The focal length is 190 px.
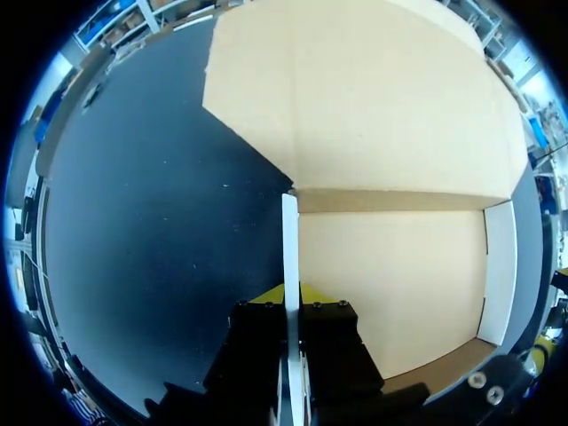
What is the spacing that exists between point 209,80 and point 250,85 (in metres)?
0.050

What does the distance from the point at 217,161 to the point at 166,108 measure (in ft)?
0.334

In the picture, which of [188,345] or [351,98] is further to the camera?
[351,98]

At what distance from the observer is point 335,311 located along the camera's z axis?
7.5 centimetres

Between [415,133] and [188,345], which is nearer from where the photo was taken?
[188,345]

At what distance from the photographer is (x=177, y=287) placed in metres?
0.108

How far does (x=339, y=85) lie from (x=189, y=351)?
0.253 metres

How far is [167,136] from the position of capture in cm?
12.4

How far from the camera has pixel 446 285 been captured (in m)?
0.108

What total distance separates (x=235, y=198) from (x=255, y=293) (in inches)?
2.43

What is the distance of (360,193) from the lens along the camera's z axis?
11.4 centimetres

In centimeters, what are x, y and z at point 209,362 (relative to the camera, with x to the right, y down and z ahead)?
(-6.3, 10.8, 10.0)

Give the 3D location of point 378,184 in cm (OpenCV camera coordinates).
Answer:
(5.9, -2.4, 11.6)

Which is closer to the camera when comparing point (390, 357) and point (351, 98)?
point (390, 357)

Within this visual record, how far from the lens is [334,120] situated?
0.408 feet

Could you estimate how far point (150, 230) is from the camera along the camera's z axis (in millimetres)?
114

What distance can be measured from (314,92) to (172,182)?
0.135 meters

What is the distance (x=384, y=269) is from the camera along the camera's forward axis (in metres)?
0.112

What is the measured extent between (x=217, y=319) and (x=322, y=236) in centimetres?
9.0

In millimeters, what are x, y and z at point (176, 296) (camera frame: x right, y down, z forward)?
(-83, 56, 107)

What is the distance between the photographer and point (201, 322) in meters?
0.104
